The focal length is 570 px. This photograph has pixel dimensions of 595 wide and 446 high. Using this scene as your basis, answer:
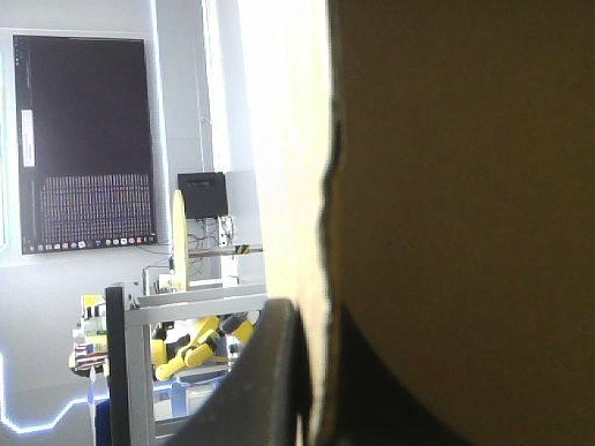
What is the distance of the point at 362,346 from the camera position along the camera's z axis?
0.315ft

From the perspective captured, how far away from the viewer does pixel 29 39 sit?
3703mm

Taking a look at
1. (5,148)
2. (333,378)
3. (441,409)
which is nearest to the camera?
(333,378)

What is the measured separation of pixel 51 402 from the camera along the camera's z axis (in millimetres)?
3798

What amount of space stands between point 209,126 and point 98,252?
114.4 cm

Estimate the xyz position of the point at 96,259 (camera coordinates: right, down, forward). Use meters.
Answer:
(-1.340, 0.244, 3.849)

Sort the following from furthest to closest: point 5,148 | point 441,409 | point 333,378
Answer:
point 5,148 → point 441,409 → point 333,378

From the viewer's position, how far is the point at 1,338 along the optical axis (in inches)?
146.29

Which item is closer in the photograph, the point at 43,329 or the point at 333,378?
the point at 333,378

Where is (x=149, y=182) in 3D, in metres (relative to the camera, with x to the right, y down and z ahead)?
(-1.012, -0.278, 3.899)

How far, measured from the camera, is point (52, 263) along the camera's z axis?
3778 millimetres

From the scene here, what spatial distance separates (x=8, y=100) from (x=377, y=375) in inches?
163.07

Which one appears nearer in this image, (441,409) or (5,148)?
(441,409)

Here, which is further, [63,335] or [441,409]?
[63,335]

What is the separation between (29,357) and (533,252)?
4123 millimetres

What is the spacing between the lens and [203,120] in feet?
13.13

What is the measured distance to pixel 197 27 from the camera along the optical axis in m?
3.99

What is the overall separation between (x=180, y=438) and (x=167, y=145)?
401.6 cm

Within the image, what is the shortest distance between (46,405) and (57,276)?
2.715 feet

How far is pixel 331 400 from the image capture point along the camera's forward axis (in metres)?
0.08

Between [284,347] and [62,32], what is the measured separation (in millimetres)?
4186

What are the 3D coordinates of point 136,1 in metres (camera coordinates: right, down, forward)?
(-1.110, -1.532, 3.894)

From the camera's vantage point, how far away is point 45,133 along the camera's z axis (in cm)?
372.6
